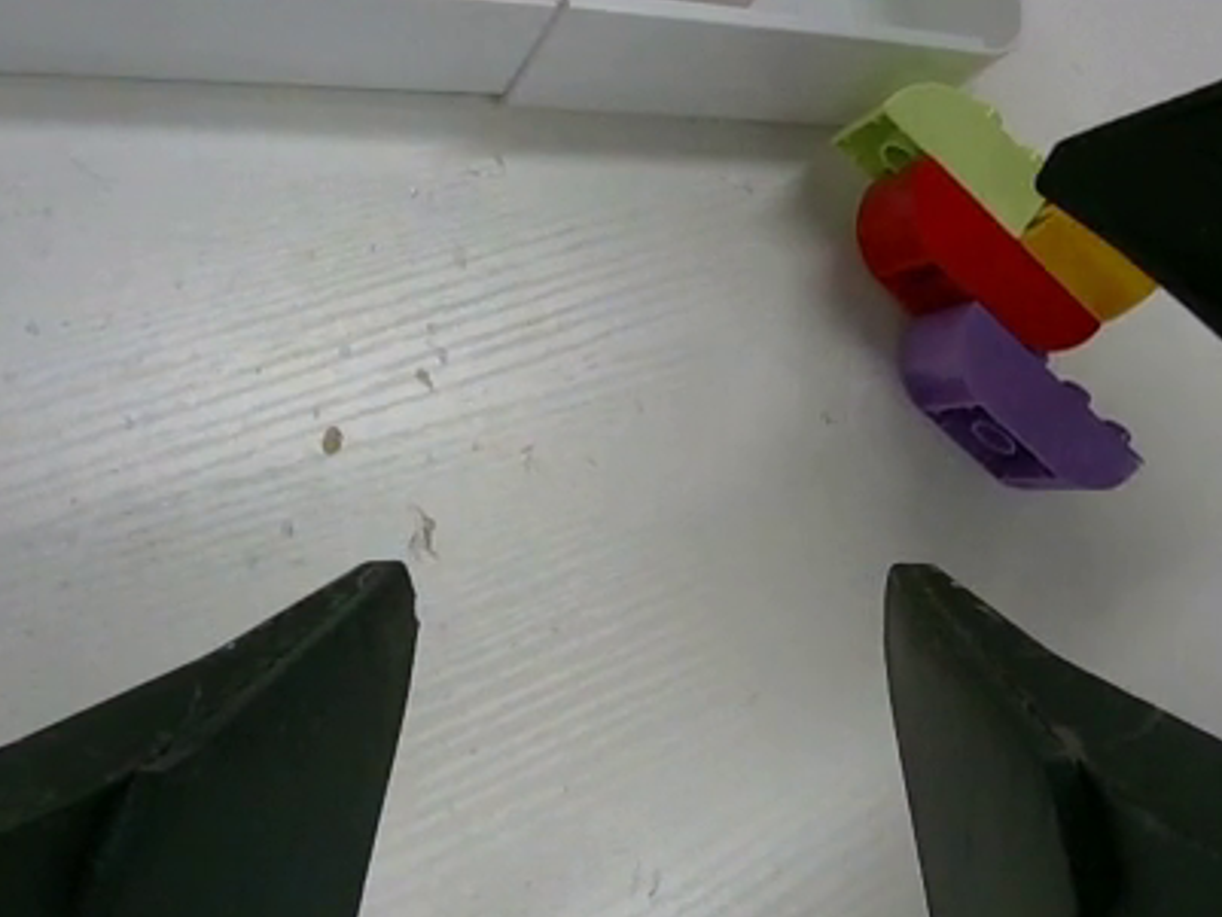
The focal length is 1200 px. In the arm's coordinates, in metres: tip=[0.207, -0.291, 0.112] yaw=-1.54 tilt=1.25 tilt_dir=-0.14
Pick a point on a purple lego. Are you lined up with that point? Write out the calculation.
Purple lego: pixel (991, 394)
Where the gripper would land if lowered straight down: (438, 691)
Gap right in the image ≈ 0.123 m
Gap up in the image ≈ 0.074 m
Image right, in the arm's axes = (cos(yaw), sin(yaw)) = (cos(-1.54), sin(-1.54)) = (0.031, -1.000)
Image up, in the arm's axes = (-sin(yaw), cos(yaw)) = (1.000, 0.031)
Move = gap right * image right + gap up * image up = 0.123 * (0.031, -1.000) + 0.074 * (1.000, 0.031) = (0.078, -0.121) m
New position = tip + move = (0.207, -0.291) + (0.078, -0.121) = (0.285, -0.412) m
Distance to move = sqrt(0.078^2 + (-0.121)^2) = 0.144 m
Lined up (within 0.02 m)? 0.144 >= 0.02, so no
